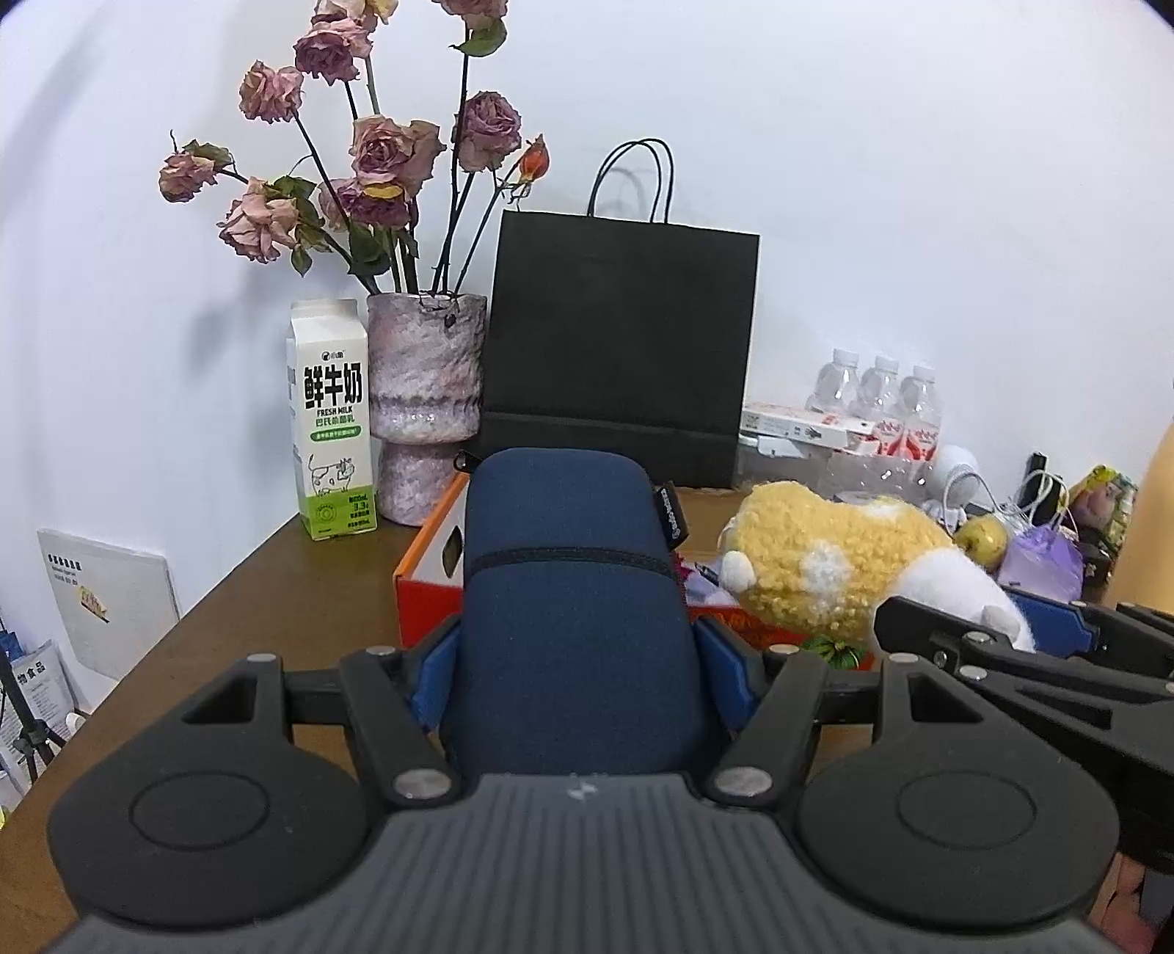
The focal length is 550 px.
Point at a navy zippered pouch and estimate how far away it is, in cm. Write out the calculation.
Pixel: (571, 588)
Opposite edges: (461, 620), (685, 603)
Apparent size = sqrt((685 - 461)^2 + (620 - 603)^2) = 225 px
True size ≈ 5.9 cm
Distance from the camera = focal length * true size / apparent size = 550 * 5.9 / 225 = 14.4 cm
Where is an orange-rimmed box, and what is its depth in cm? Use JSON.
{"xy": [428, 558], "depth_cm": 36.9}
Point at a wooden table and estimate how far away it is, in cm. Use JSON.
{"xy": [293, 588], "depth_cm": 41.4}
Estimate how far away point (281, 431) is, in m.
0.640
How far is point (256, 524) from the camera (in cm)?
68.1
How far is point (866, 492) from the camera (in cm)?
61.1
